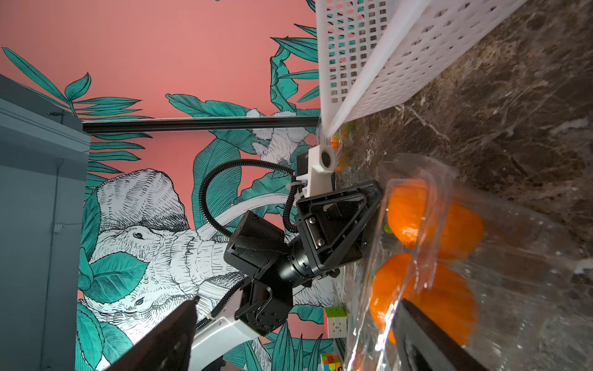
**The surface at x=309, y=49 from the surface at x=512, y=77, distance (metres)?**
0.457 metres

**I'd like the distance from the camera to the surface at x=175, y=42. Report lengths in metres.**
0.488 metres

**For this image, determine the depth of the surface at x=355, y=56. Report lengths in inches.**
11.4 inches

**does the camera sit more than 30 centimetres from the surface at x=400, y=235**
No

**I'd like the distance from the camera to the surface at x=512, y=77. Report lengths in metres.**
0.149 metres

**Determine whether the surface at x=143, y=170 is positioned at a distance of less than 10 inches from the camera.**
No

